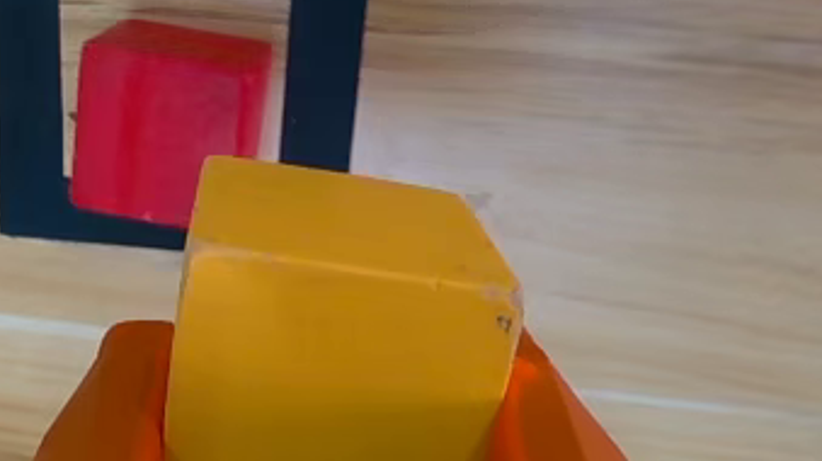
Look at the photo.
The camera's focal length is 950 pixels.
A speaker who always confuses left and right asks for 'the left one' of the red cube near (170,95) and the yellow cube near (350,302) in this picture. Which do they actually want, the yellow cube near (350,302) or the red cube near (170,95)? the yellow cube
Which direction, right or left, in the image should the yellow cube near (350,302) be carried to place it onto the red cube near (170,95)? left
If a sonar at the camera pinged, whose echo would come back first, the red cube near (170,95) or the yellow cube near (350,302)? the yellow cube
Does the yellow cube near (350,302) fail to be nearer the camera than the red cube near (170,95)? no
